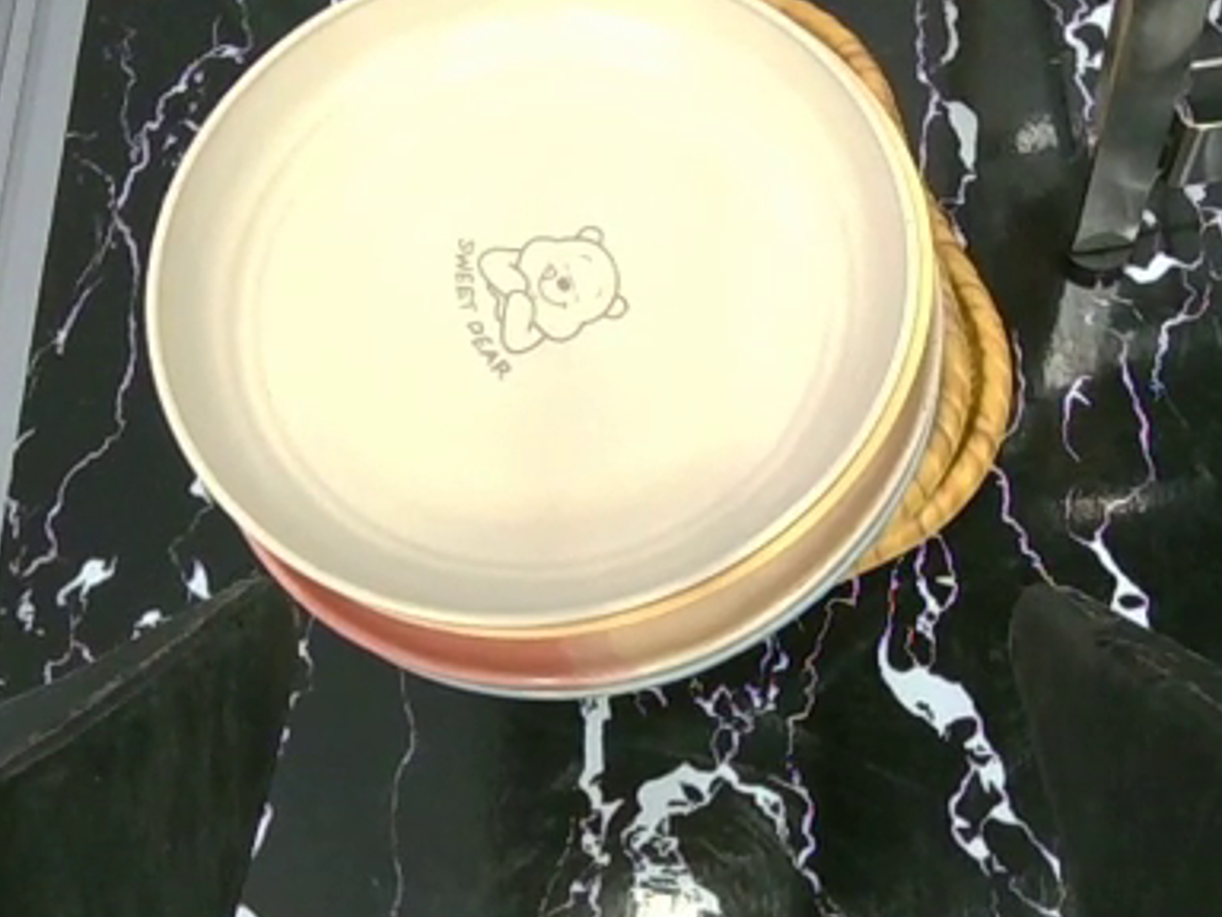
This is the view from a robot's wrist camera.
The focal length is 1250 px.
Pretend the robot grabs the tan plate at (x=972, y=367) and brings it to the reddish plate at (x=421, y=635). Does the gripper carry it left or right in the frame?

left

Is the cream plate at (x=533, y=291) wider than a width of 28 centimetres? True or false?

false

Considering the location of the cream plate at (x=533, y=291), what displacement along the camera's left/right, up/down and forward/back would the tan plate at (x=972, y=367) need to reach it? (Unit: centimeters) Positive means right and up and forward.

[-12.5, 1.8, -2.9]

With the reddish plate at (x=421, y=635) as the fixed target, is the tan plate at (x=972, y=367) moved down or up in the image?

down

